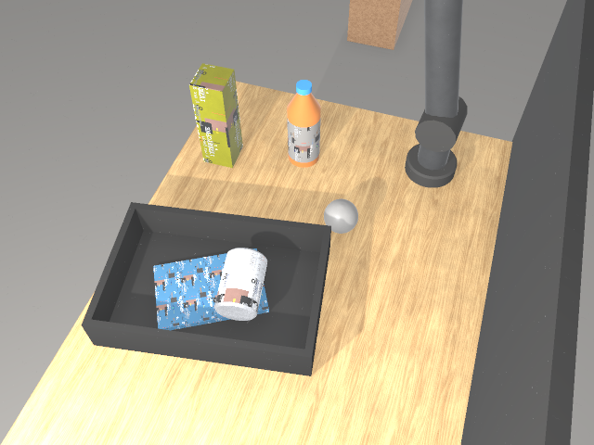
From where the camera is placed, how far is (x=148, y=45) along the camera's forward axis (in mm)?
3011

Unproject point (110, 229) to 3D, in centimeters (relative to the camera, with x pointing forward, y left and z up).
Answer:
(234.0, 71.4, -2.7)

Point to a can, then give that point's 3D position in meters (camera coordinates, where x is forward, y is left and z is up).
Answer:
(241, 284), at (1.027, 0.093, -0.104)

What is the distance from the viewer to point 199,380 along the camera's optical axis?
1.016 metres

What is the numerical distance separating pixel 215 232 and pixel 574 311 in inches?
28.35

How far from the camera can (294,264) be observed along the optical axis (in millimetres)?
1148

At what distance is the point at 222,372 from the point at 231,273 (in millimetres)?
165

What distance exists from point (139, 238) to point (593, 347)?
1.595 m

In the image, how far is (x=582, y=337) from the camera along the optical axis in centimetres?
205.3

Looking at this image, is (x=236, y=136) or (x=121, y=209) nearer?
(x=236, y=136)

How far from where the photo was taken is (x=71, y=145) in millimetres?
2610

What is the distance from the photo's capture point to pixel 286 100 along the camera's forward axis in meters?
1.423

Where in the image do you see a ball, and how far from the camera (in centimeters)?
(341, 216), 114.4 centimeters

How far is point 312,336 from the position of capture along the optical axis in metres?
0.981

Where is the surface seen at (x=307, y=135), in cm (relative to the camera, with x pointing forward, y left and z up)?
(122.3, -2.1, 17.4)

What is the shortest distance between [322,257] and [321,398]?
0.782 feet

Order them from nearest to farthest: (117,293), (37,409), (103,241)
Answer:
(37,409) < (117,293) < (103,241)

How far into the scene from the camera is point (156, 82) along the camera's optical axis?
112.02 inches

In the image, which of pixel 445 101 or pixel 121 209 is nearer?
pixel 445 101
